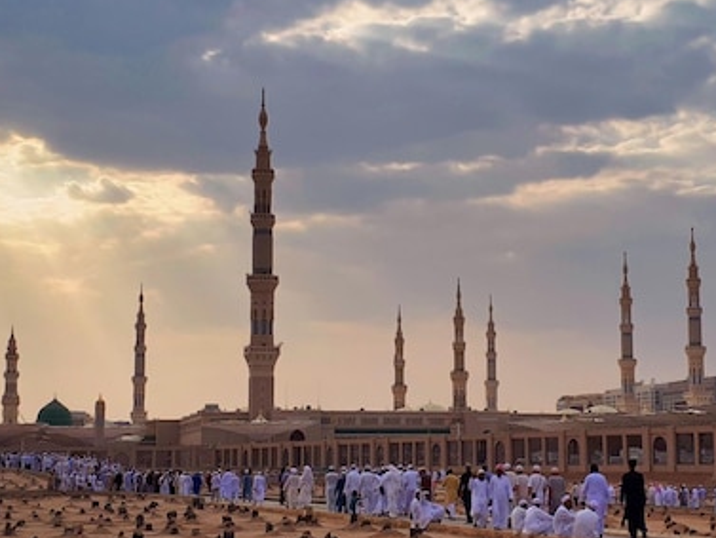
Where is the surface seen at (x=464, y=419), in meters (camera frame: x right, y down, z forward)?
(7.01, 9.91, 72.75)

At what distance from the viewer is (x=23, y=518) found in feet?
95.5

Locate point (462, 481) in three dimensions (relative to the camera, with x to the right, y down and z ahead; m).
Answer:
(2.25, 4.60, 23.76)

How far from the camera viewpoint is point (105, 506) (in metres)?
33.7

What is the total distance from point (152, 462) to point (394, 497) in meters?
52.9

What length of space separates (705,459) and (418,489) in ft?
65.8

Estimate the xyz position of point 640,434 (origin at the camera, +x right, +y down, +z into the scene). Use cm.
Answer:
(1165, 681, 4504)

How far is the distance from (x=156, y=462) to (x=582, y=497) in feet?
197

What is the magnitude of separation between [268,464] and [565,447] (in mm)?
23353

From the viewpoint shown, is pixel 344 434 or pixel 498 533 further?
pixel 344 434

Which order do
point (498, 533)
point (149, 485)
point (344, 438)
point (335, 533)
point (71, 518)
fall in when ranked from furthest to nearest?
point (344, 438)
point (149, 485)
point (71, 518)
point (335, 533)
point (498, 533)

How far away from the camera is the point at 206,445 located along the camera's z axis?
6960 centimetres

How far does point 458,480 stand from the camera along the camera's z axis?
2545 cm

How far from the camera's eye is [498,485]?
2037 centimetres

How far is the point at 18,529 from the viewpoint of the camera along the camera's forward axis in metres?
24.3

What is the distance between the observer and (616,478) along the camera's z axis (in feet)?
142

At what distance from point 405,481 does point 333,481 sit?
4.20m

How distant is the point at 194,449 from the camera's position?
72.3 meters

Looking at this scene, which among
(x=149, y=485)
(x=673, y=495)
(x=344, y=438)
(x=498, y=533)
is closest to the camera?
(x=498, y=533)

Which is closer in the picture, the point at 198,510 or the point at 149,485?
the point at 198,510

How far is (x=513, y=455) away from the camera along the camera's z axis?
166 feet

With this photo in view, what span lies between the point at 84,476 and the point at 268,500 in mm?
13228

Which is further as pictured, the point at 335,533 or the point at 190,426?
the point at 190,426
